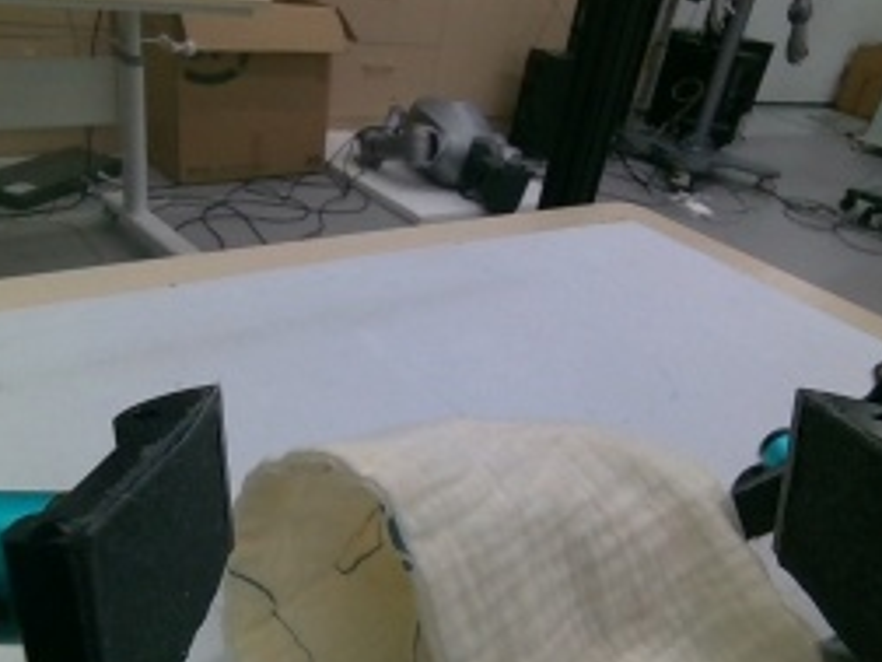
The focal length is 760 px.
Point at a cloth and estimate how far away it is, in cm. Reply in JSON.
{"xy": [519, 642], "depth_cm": 18.7}
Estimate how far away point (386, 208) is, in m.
2.40
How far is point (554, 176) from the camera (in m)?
1.47
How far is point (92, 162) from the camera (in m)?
2.16
